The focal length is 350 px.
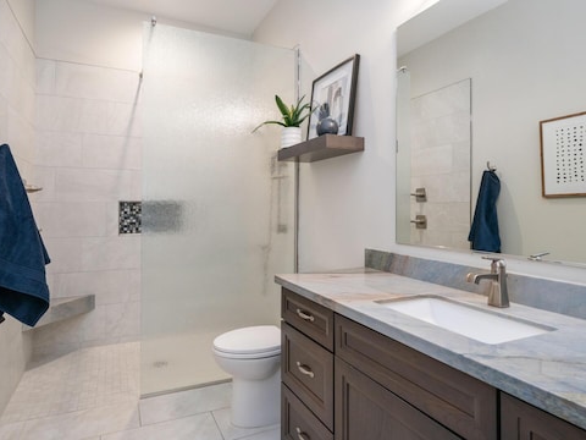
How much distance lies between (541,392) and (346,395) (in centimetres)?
66

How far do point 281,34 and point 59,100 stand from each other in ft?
6.21

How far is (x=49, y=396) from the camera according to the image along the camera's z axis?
212cm

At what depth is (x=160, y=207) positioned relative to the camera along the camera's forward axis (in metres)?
2.13

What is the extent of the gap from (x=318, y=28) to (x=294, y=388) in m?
2.15

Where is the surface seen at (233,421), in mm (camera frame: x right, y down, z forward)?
(-328, 1096, 1901)

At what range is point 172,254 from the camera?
218 cm

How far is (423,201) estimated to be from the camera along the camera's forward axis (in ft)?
5.27

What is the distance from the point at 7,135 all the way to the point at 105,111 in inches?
41.1

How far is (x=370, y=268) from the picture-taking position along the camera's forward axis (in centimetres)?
185

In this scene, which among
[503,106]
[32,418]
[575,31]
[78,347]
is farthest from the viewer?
[78,347]

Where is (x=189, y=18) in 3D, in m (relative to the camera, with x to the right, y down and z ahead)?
(-0.93, -1.80, 3.09)

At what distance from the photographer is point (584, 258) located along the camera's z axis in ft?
3.53

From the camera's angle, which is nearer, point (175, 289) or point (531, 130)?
point (531, 130)

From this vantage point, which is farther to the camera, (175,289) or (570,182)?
(175,289)

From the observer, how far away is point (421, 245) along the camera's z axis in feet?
5.24

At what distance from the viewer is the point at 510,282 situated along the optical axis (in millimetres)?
1239

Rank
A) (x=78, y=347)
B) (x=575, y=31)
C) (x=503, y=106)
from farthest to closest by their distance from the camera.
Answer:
(x=78, y=347), (x=503, y=106), (x=575, y=31)

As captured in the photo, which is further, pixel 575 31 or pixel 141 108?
pixel 141 108

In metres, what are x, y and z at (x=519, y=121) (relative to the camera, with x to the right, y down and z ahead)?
(0.76, -0.33, 1.24)

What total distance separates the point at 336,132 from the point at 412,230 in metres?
0.68

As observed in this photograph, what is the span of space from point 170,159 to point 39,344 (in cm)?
197

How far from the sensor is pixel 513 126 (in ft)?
4.12
